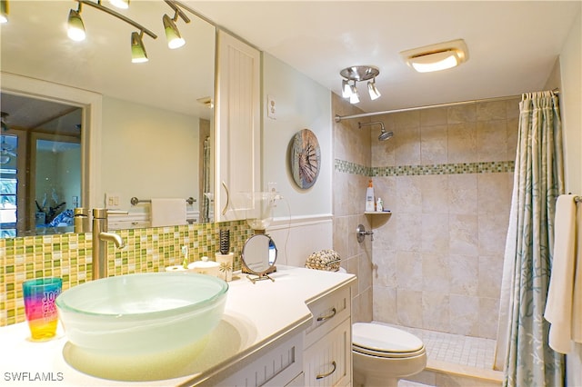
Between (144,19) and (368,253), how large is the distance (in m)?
2.78

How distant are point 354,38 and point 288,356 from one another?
1.58m

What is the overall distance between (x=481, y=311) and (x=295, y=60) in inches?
107

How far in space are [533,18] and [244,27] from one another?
4.59 ft

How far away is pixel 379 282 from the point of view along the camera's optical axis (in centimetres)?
348

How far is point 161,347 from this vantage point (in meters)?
0.75

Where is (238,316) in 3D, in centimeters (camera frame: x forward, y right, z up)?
(108, -17, -40)

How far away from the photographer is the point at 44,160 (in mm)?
1097

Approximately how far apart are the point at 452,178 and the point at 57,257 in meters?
3.11

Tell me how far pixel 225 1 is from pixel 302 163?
1074 millimetres

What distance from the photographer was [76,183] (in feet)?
3.84

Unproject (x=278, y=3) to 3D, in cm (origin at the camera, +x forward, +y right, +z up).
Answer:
(148, -5, 84)

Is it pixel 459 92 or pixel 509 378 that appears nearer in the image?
pixel 509 378

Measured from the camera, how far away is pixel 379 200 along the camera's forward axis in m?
3.32

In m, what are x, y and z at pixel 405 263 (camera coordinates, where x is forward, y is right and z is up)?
(3.37, 1.14, -0.71)

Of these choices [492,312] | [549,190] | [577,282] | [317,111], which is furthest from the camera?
[492,312]

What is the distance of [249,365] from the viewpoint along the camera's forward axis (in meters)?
0.89

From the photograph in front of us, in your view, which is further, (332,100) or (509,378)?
(332,100)

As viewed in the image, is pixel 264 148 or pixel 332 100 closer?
pixel 264 148

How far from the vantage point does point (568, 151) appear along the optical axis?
5.98 ft

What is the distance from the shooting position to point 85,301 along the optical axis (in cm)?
94

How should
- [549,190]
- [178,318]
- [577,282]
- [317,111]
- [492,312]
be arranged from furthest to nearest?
[492,312] → [317,111] → [549,190] → [577,282] → [178,318]

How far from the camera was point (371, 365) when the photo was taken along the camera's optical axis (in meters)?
2.01
